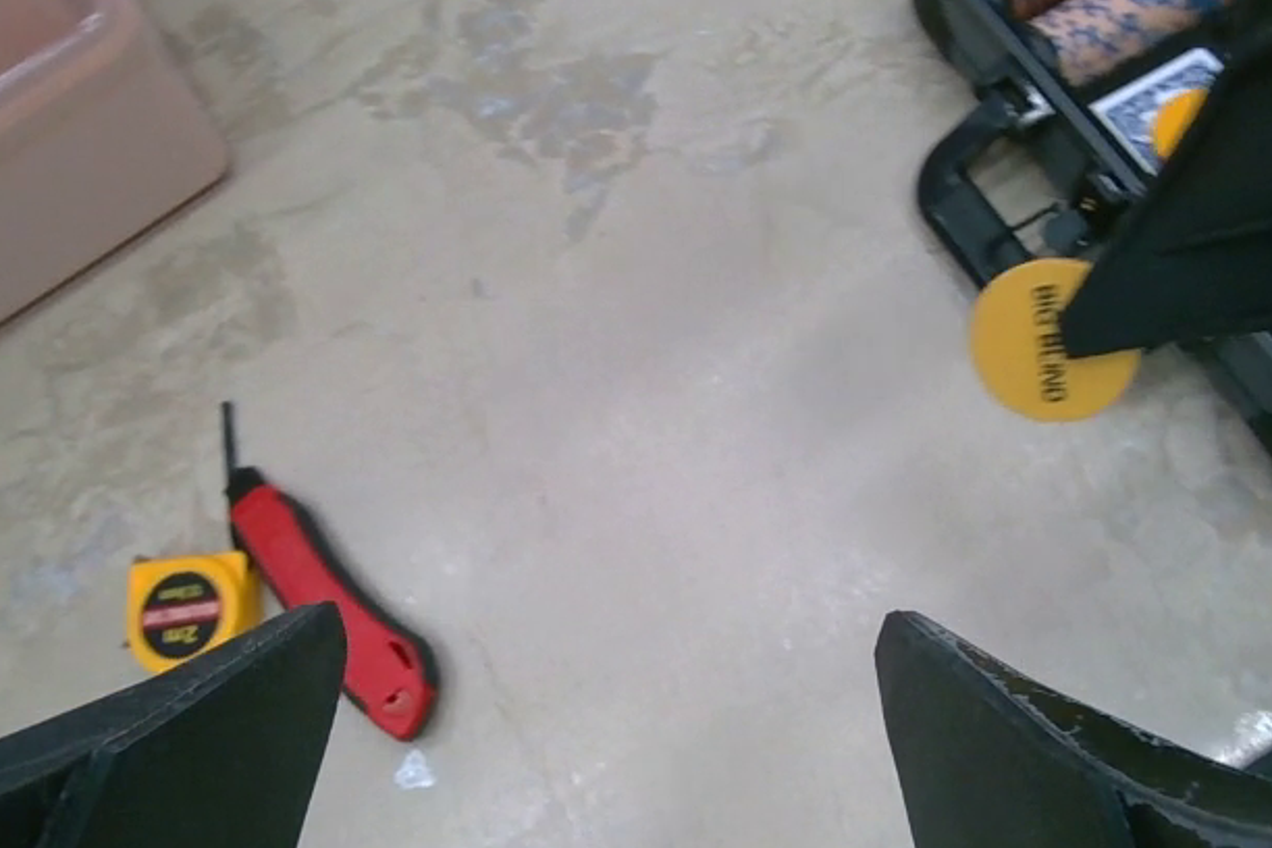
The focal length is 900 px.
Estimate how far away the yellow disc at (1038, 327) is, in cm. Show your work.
Real size ~ 4.8 cm
Opposite edges: (1005, 272), (1090, 415)
Size in pixels = sqrt((1090 - 1005)**2 + (415 - 272)**2) = 166 px
Distance = focal length * real size / size in pixels = 900 * 4.8 / 166 = 26.0 cm
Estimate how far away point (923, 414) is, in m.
0.41
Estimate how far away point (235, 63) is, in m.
0.51
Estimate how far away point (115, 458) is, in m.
0.46
